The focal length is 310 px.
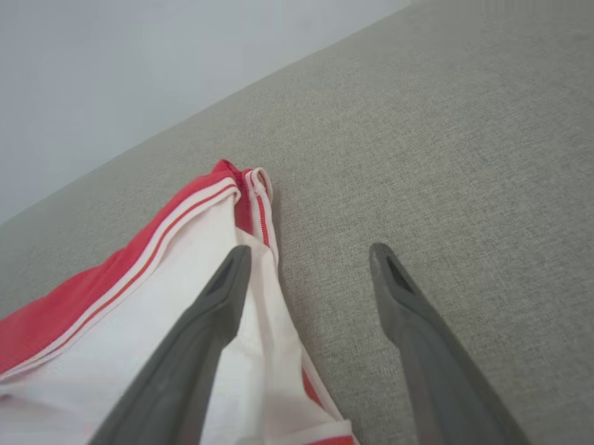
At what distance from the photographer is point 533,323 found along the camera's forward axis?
9.8 cm

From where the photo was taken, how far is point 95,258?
23.0 centimetres

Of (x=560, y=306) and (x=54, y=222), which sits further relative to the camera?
(x=54, y=222)

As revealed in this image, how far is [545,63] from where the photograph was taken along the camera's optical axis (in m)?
0.16

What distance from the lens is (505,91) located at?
0.16 meters

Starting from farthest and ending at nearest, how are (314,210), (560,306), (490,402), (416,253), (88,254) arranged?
1. (88,254)
2. (314,210)
3. (416,253)
4. (560,306)
5. (490,402)

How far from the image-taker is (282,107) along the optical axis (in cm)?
25.0

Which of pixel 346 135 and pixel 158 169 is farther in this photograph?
pixel 158 169

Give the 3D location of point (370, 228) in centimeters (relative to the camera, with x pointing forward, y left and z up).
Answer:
(14.4, -3.5, -0.3)

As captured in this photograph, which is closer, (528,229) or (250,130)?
(528,229)

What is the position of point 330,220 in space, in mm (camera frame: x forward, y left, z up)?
(156, -18, 1)

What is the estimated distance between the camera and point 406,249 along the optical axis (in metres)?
0.13

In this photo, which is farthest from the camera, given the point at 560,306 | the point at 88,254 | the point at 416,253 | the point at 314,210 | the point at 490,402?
the point at 88,254

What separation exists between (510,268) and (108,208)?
289 mm

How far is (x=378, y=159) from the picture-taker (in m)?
0.17

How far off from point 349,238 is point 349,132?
7.9cm

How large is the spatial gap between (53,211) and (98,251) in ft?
0.38

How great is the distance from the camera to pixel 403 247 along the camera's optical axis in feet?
0.43

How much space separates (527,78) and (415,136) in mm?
73

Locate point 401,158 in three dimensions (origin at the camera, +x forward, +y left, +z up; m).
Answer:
(0.160, -0.056, 0.035)

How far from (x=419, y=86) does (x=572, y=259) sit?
13.6cm

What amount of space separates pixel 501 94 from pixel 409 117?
50 millimetres

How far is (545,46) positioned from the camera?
0.17 metres
